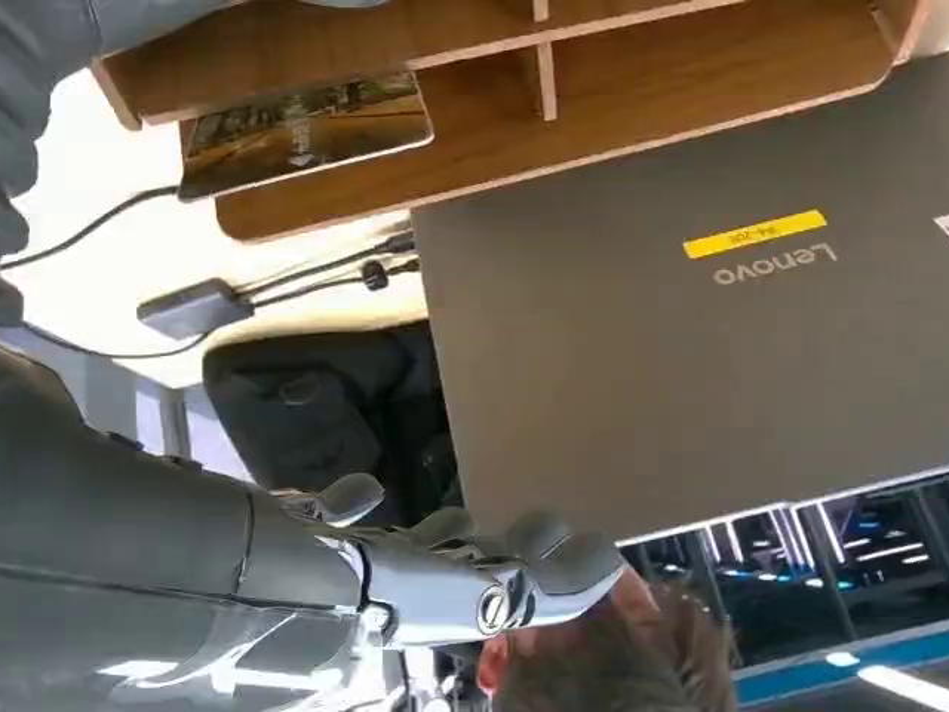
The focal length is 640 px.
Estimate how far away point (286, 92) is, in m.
0.16
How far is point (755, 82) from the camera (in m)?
0.18
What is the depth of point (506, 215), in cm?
40.7
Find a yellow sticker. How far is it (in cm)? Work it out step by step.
Pixel: (754, 232)
Endpoints: (685, 251), (823, 217)
Apparent size = √((823 − 685)² + (251 − 217)²) = 142 px
True size ≈ 7.7 cm
Depth = focal length × true size / apparent size = 640 × 7.7 / 142 = 34.7 cm
